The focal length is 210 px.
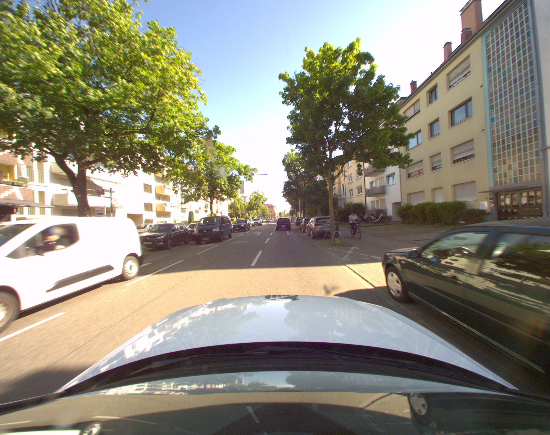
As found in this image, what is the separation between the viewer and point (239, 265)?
675 centimetres

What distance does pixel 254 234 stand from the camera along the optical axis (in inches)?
746

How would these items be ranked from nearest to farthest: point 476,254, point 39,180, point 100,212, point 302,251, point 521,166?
point 476,254, point 302,251, point 521,166, point 39,180, point 100,212

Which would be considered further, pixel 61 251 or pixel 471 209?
pixel 471 209

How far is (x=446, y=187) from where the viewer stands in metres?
16.0

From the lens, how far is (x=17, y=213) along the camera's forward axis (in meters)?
14.5

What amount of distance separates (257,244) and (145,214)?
2503 centimetres

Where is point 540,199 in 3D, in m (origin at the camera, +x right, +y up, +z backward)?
(12.91, 0.84, -10.14)

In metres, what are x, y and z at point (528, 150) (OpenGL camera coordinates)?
(12.99, 3.40, -10.72)

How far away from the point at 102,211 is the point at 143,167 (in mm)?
18566

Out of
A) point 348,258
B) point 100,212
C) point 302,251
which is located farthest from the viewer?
point 100,212

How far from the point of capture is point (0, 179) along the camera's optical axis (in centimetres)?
1428

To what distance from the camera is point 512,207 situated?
11.5 metres

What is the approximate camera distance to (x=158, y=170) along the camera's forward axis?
11.4 m

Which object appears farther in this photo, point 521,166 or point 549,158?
point 521,166

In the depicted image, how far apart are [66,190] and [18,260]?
2182 cm

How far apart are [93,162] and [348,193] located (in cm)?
3752

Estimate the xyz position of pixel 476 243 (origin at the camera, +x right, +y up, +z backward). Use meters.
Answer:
(2.12, -0.29, -2.21)

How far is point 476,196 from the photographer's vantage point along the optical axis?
13.7m

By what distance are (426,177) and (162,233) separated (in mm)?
21292

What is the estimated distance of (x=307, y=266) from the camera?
648 cm

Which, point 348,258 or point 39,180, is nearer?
point 348,258

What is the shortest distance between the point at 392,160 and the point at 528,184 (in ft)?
23.6
